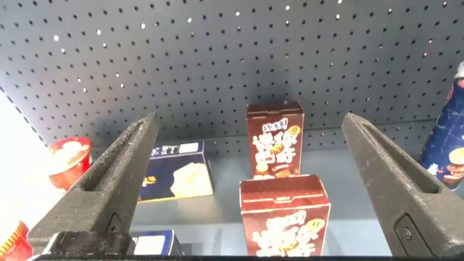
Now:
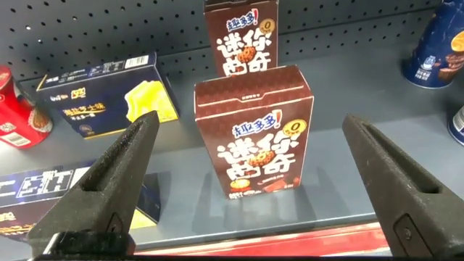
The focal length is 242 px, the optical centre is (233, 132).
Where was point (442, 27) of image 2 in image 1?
[439, 143]
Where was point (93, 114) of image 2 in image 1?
[145, 185]
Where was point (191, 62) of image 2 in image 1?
[227, 145]
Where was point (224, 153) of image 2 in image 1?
[257, 238]
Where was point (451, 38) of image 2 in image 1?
[448, 152]
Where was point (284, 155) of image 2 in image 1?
[306, 244]
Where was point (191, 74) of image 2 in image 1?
[226, 154]
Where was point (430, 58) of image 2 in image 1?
[433, 165]
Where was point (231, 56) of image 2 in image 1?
[263, 149]
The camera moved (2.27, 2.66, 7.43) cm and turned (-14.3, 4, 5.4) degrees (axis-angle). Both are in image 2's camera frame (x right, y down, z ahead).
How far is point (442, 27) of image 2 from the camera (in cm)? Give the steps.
Same point in image 1: (439, 143)
Lens distortion: small
Corrected for the turn = (439, 143) rotated by (14.3, -4, -5.4) degrees = (414, 65)
Disparity in y = 65 - 27 = 38 px
Pixels from centre = 65 - 132 = -67 px
Depth = (focal length · move down - pixels from centre · move ahead) / disparity = (242 · 2.66 - (-67) · 7.43) / 38 = (643.72 - (-497.81)) / 38 = 1141.53 / 38 = 30.0 cm
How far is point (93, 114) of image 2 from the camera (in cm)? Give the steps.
Same point in image 1: (145, 185)
Lens distortion: small
Corrected for the turn = (145, 185) rotated by (14.3, -4, -5.4) degrees = (131, 133)
Disparity in x = 131 - 93 = 38 px
Pixels from centre = 131 - 233 = -102 px
Depth = (focal length · move right - pixels from centre · move ahead) / disparity = (242 · 2.27 - (-102) · 7.43) / 38 = (549.34 - (-757.86)) / 38 = 1307.2 / 38 = 34.4 cm
